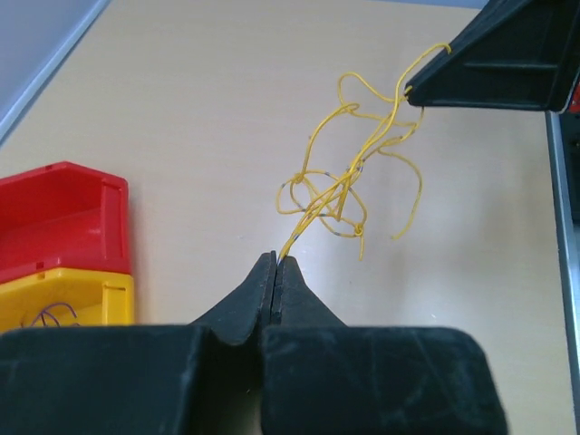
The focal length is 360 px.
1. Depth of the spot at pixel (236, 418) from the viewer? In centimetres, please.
About 6.0cm.
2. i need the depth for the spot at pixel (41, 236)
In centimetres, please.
About 40.9cm.
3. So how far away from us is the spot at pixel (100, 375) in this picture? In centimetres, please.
About 3.1cm.
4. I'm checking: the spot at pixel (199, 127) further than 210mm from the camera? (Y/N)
Y.
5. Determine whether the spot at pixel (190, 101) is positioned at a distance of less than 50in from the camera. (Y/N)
Y.
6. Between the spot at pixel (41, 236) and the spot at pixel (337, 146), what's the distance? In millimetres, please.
About 369mm.
